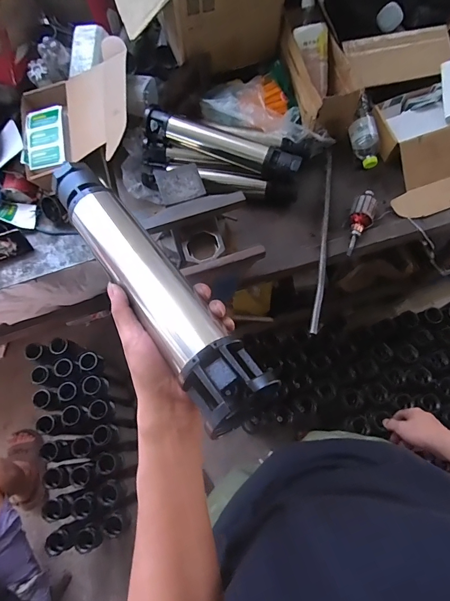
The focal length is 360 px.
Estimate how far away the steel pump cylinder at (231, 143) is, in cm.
82.1
